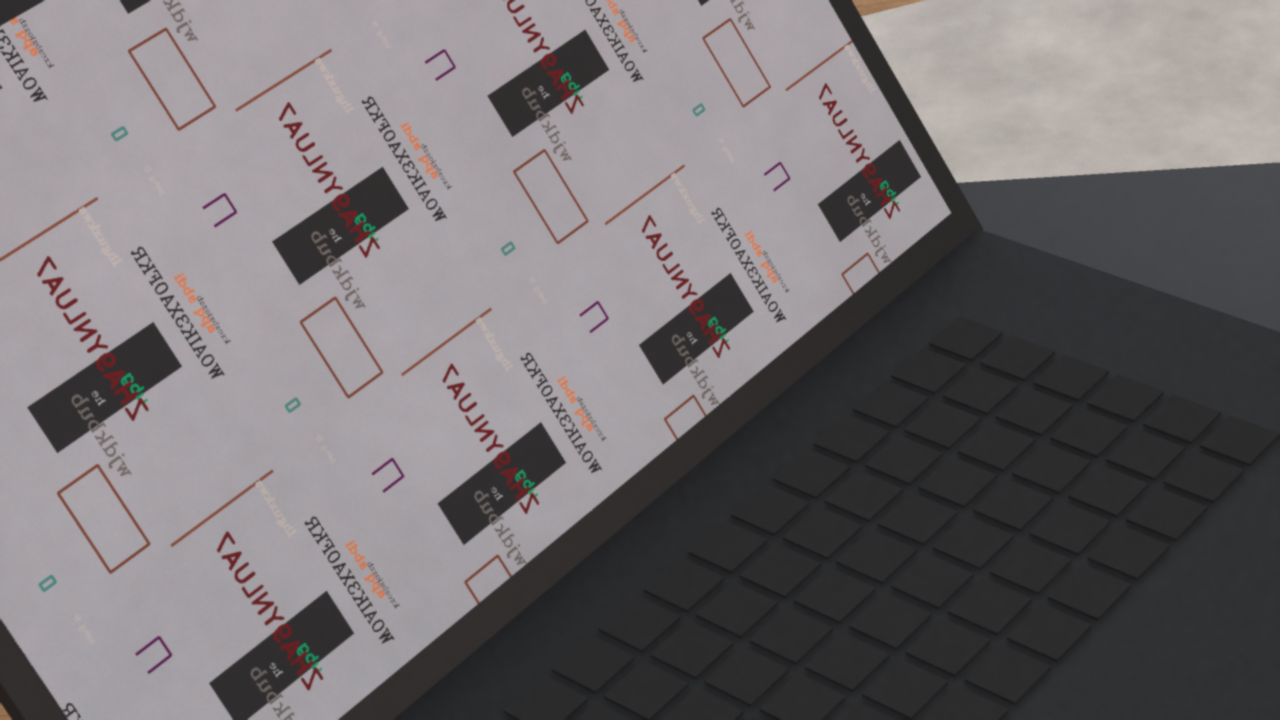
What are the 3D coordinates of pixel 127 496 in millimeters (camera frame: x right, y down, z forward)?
(-130, 35, 695)

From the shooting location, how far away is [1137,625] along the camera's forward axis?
71.8cm

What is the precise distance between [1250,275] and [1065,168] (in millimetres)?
703

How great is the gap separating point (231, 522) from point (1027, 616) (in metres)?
0.21

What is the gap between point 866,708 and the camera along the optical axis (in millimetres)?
706

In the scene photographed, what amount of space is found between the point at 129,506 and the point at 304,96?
12.6 cm

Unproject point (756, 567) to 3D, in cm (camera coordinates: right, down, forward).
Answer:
(3.2, 5.7, 75.6)

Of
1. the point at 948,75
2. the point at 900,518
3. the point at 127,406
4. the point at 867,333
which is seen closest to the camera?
the point at 127,406

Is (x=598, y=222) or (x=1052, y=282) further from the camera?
(x=1052, y=282)

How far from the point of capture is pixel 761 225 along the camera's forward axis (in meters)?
0.83

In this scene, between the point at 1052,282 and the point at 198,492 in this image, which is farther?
the point at 1052,282

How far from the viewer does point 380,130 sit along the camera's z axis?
0.76 m

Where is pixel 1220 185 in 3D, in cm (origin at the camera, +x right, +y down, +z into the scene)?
(19.1, -5.7, 89.9)

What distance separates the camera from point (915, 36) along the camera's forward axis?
1.69 metres

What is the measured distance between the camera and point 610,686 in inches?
28.61

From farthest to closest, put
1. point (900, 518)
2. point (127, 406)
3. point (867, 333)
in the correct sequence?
point (867, 333), point (900, 518), point (127, 406)

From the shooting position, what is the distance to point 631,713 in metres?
0.72

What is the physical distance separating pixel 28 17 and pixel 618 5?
0.610 feet

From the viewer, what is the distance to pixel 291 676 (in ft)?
2.34

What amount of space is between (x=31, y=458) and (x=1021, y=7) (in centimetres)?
112.2

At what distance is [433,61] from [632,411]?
0.12 metres

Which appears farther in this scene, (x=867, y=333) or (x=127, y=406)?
(x=867, y=333)

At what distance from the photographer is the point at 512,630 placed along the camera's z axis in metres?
0.75
